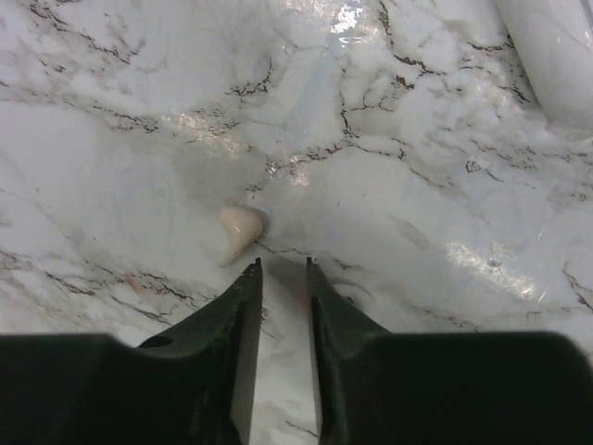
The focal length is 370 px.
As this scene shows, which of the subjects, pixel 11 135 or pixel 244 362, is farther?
pixel 11 135

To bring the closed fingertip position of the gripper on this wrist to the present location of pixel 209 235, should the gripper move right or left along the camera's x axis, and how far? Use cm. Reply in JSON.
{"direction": "left", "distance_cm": 3.3}

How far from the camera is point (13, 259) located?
0.649 feet

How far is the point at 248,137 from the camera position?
0.142 m

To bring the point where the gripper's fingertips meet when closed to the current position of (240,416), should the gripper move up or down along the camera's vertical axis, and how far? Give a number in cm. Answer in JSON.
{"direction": "down", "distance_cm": 3.3}

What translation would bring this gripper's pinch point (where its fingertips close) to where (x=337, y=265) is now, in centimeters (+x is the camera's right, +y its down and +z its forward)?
(2.2, -0.3, 0.2)

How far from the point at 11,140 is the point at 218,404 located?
172mm

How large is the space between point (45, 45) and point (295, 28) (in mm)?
107

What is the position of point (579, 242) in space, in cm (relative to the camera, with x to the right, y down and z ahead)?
(9.8, 0.6, 12.5)

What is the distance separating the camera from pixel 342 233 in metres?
0.146

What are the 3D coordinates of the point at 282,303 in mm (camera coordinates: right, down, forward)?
(-8, 36, 164)

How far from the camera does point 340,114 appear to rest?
13.0 centimetres

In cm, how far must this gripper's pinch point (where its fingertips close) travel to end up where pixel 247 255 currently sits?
2.0

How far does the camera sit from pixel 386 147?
0.130 meters

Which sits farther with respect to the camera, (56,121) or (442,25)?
(56,121)

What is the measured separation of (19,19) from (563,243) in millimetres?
228

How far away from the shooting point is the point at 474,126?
4.76 inches

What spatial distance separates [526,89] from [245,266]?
0.124 m

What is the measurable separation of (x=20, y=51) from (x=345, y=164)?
146 millimetres

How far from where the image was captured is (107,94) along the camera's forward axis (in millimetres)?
150

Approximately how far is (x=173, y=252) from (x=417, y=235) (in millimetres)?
108

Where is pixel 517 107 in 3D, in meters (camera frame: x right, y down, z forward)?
(0.070, -0.038, 0.116)

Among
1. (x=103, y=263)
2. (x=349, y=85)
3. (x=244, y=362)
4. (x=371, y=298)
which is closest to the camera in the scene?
(x=244, y=362)

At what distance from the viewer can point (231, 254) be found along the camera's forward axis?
6.27 inches

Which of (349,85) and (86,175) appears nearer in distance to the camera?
(349,85)

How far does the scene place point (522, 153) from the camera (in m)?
0.120

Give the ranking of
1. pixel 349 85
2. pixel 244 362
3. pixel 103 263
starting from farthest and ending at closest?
1. pixel 103 263
2. pixel 349 85
3. pixel 244 362
